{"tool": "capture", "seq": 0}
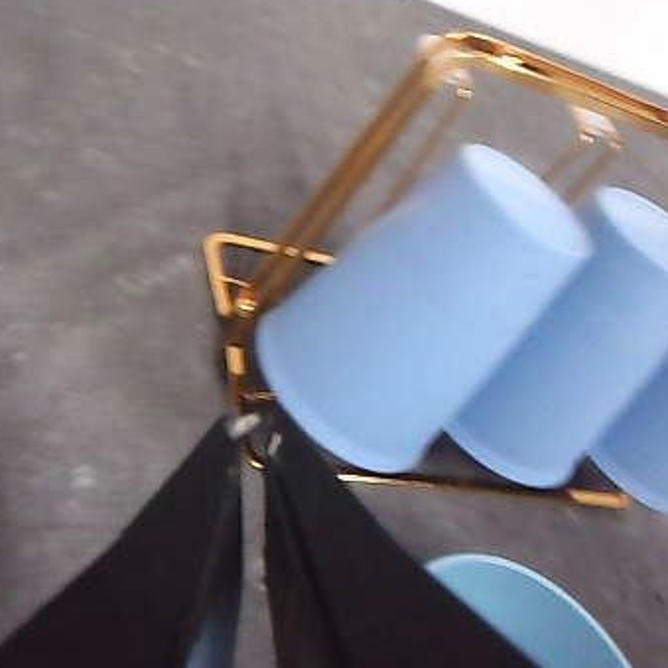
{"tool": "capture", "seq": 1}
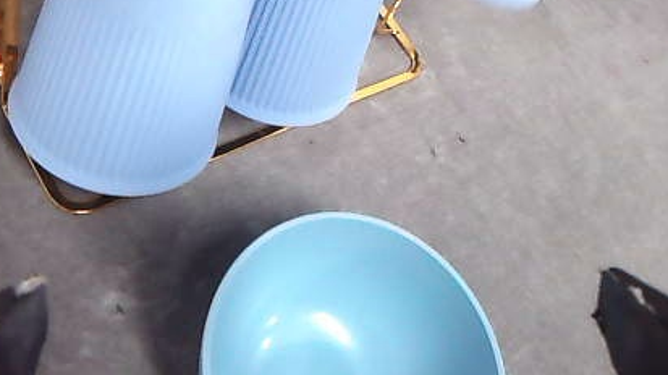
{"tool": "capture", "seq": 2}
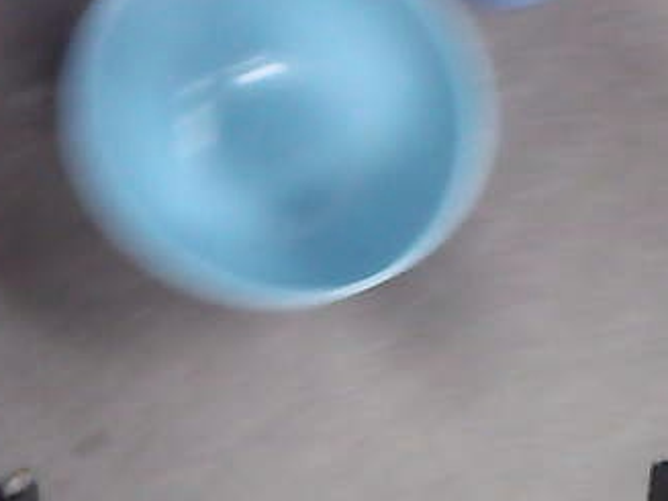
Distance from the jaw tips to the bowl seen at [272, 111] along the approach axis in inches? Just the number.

8

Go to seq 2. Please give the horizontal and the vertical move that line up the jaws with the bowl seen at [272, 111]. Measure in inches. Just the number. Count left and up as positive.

1, 0

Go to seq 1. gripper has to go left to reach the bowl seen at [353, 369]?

no

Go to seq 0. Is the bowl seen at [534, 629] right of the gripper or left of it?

right

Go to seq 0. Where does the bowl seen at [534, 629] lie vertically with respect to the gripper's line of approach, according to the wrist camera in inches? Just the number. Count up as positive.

-7

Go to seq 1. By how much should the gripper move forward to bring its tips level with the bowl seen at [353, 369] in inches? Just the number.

6

